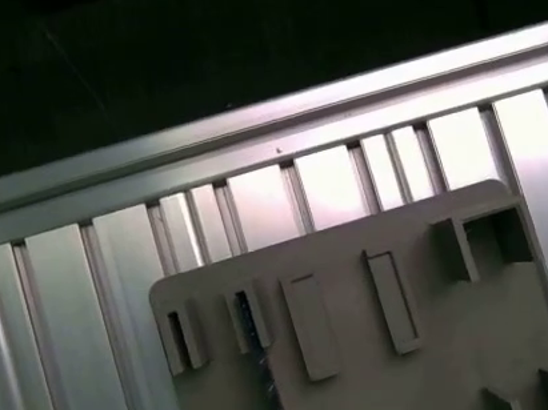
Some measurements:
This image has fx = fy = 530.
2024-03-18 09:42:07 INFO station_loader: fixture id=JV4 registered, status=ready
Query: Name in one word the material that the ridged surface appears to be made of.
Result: Metal
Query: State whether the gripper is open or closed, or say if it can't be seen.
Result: No gripper is visible
Query: Estimate how far from the lens the grey holder tray at pixel (x=451, y=349) is. Tell me briefly.
Result: Somewhere near 27.6 centimeters.
Query: Is point (x=264, y=246) located more distant from the camera compared to point (x=248, y=52)? (yes/no)
Result: No
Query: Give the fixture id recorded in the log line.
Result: JV4
Query: i need the depth for point (x=239, y=312)
Tell me briefly.
Result: 26.3 centimeters.
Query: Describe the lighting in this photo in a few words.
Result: Dim, with bright metallic glare
Query: How far is point (x=538, y=15) from where the picture was taken? Tell me briefly.
Result: It's roughly 107.2 centimeters from the lens.
